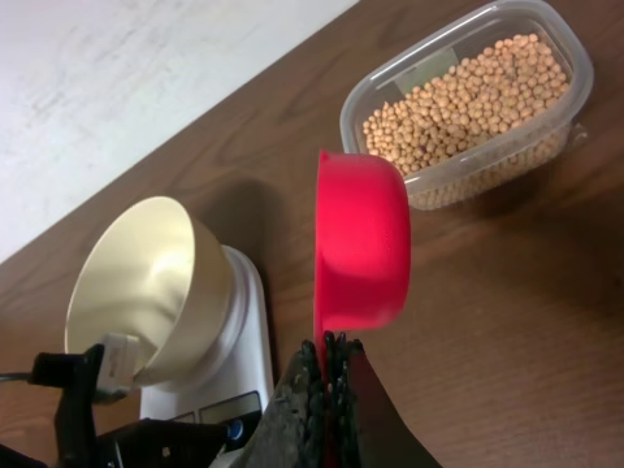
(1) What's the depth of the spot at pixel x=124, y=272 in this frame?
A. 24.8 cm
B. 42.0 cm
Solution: B. 42.0 cm
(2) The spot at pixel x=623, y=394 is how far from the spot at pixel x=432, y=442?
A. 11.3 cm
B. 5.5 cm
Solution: A. 11.3 cm
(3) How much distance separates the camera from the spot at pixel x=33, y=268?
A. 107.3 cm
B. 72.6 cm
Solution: B. 72.6 cm
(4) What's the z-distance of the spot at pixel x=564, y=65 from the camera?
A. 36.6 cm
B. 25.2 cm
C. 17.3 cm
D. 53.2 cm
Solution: B. 25.2 cm
